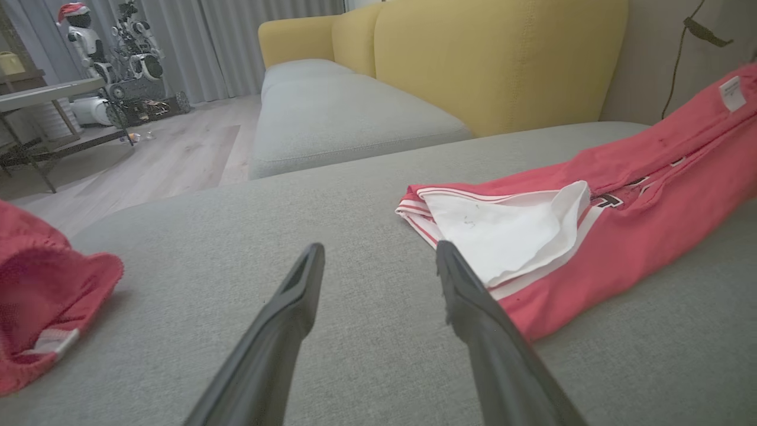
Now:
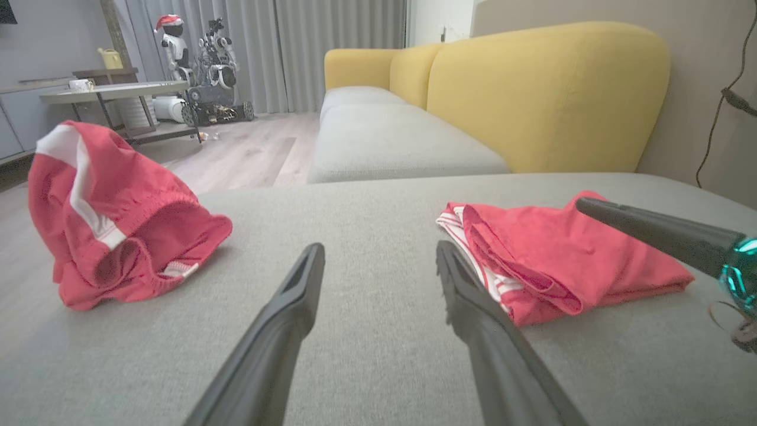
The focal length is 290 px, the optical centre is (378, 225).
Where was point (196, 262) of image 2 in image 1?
[77, 326]
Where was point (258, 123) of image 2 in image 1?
[196, 114]
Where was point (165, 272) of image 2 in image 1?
[36, 347]
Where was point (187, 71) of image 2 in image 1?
[104, 66]
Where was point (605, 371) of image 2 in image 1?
[631, 389]
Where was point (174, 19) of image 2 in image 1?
[77, 7]
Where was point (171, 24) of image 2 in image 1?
[75, 14]
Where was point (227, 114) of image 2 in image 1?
[159, 109]
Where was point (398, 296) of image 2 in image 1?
[357, 331]
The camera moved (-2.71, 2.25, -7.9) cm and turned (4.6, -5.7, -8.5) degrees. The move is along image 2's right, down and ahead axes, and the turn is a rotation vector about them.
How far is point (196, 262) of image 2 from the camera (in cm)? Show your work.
Match in image 1: (77, 326)
Lens distortion: too large to triangulate
Depth by eye ≈ 30.8 cm
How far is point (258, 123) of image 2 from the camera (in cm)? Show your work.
Match in image 1: (196, 114)
Lens distortion: small
Without the rotation = (196, 114) rotated by (-4.6, 5.7, 8.5) degrees = (253, 123)
Shift in x = 253 - 258 = -5 px, too small to triangulate
Depth by eye ≈ 298.3 cm
